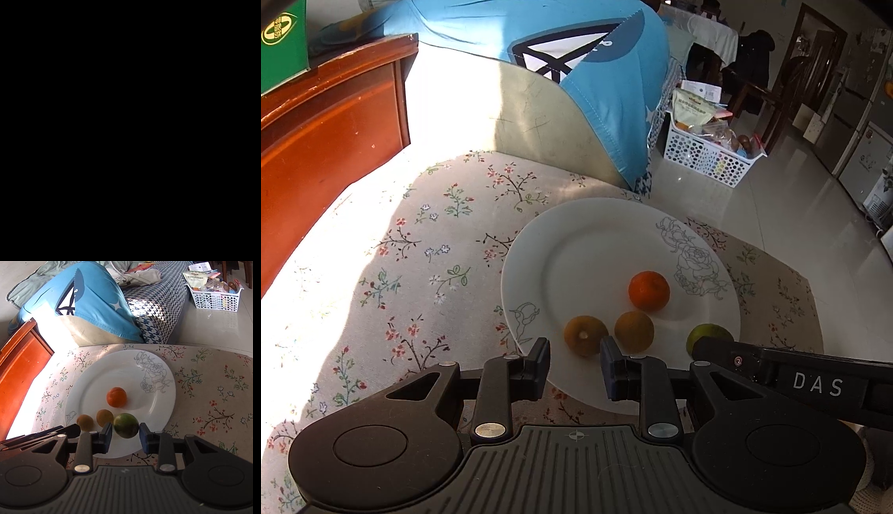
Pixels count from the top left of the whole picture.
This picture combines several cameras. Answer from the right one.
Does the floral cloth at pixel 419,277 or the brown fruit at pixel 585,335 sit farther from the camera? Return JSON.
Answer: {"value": "floral cloth"}
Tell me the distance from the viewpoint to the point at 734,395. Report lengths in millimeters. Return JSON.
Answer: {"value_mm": 77}
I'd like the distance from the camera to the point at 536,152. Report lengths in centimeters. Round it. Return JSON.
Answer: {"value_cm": 33}
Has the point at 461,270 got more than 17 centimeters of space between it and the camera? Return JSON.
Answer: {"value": true}
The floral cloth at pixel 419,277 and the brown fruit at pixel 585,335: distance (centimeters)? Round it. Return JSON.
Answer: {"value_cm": 15}
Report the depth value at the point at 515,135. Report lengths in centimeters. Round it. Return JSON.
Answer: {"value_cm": 31}
